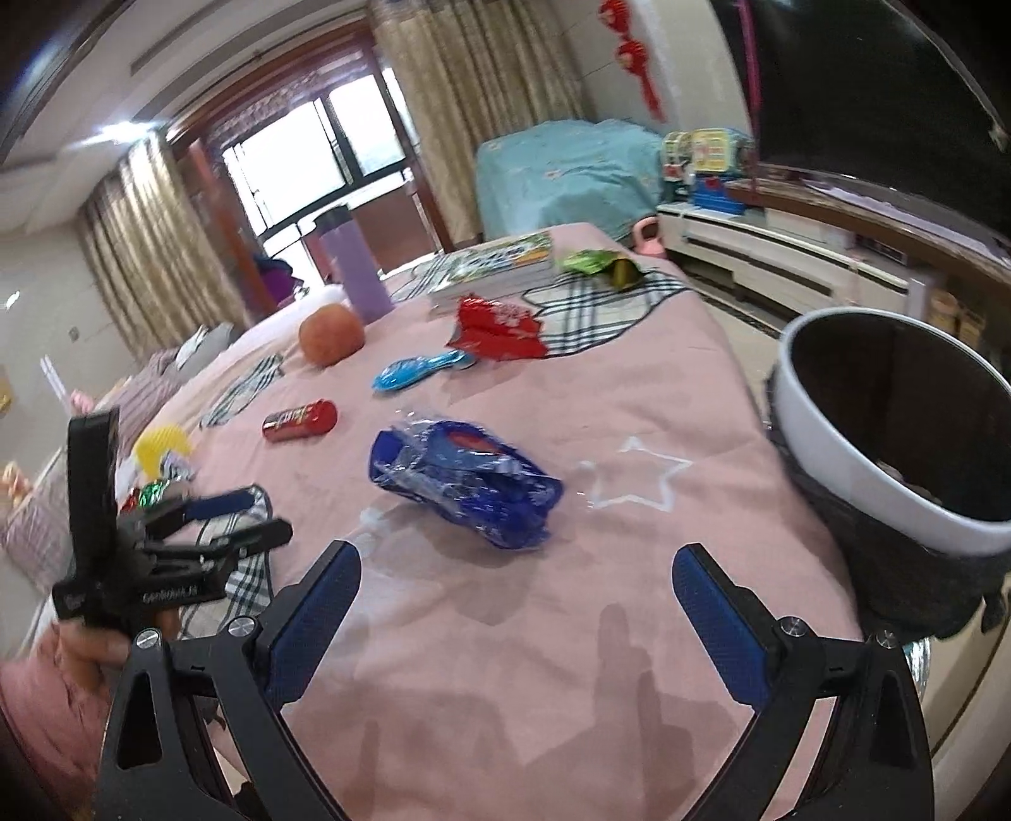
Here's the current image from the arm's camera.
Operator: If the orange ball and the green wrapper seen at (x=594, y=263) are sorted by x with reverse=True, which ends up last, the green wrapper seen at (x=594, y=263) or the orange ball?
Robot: the orange ball
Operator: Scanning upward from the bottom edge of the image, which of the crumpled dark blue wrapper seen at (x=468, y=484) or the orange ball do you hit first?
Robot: the crumpled dark blue wrapper
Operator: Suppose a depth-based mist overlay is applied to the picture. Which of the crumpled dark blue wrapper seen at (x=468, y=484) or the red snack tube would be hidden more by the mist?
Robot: the red snack tube
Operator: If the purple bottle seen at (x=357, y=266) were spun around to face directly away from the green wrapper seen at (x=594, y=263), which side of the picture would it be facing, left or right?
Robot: left
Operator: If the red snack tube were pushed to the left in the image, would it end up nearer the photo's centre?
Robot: no
